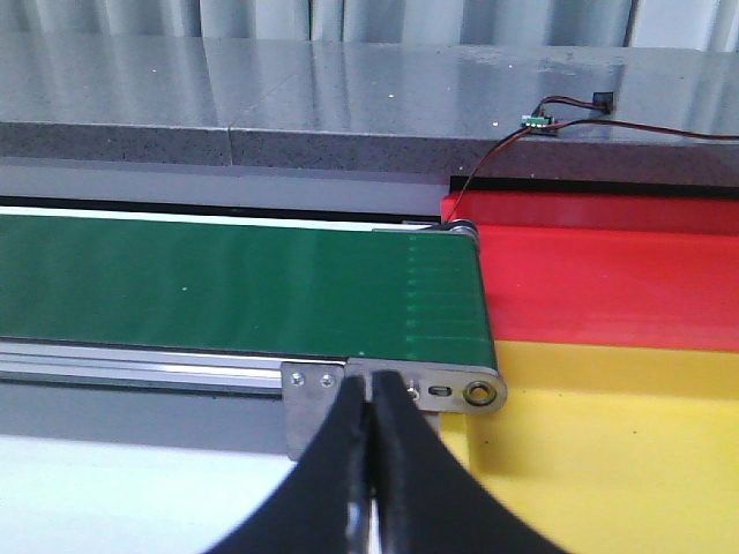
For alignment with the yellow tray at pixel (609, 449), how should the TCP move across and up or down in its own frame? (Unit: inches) 5.3 in to the right, 5.6 in down.
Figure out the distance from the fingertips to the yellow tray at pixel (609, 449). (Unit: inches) 10.2 in.
